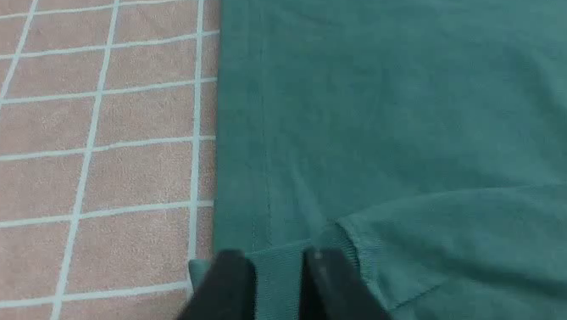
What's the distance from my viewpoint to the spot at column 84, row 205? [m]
Approx. 0.312 metres.

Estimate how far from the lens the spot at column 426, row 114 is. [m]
Approx. 0.335 metres.

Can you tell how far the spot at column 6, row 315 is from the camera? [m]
Approx. 0.276 metres.

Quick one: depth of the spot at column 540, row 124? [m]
Approx. 0.324 metres.

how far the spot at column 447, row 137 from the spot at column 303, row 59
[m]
Approx. 0.084 metres.

